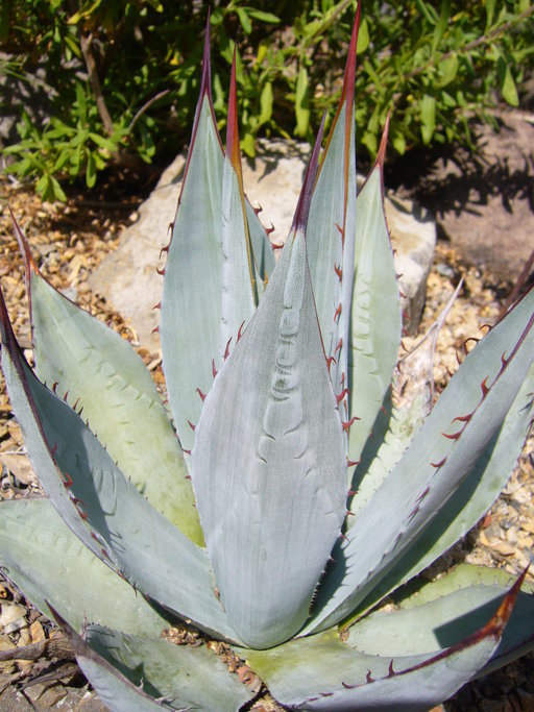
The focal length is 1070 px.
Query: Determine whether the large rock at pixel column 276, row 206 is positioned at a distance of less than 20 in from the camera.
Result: no
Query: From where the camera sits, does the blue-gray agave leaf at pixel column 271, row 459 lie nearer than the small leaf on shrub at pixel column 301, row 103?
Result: yes
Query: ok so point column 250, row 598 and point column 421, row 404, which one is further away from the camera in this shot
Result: point column 421, row 404
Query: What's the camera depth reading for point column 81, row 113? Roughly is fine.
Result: 45 in
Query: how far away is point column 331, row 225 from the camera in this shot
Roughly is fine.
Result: 32 in
